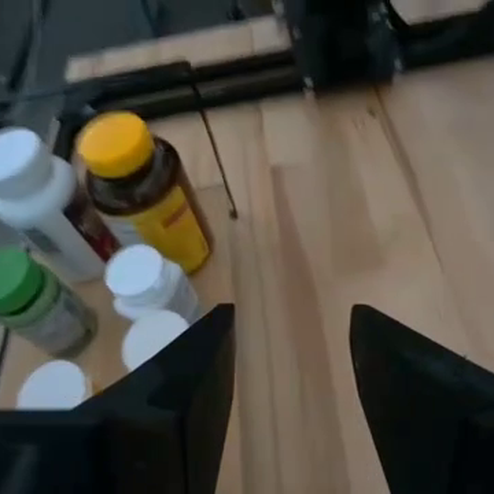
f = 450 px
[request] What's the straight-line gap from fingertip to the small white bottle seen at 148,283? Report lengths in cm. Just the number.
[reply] 19.3
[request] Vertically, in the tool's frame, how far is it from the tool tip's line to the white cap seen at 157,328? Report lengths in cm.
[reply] down: 8.7
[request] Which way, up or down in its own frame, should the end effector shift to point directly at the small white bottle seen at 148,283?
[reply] down
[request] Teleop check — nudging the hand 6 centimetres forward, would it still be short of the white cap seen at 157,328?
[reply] yes
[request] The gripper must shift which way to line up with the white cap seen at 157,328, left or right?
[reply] left
